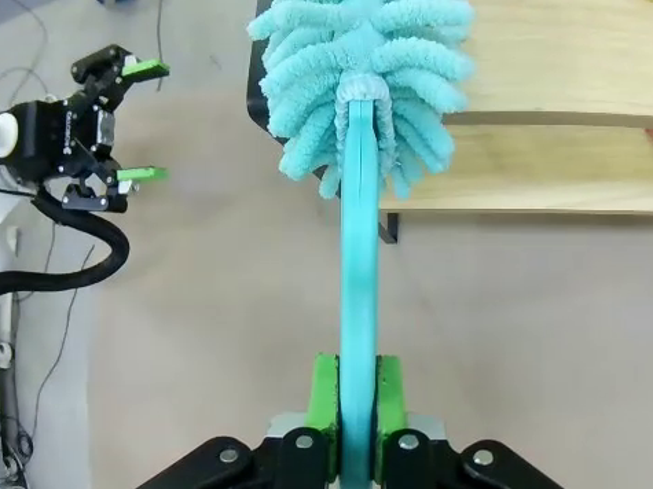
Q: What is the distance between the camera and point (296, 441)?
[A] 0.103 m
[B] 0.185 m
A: [A]
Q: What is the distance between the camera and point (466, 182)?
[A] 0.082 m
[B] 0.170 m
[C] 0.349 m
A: [C]
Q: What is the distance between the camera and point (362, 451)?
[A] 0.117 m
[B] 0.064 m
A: [A]
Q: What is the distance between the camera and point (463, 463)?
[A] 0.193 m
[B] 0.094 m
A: [B]
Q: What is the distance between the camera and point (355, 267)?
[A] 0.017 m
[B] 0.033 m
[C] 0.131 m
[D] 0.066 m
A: [C]
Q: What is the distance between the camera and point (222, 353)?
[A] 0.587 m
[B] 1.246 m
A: [A]
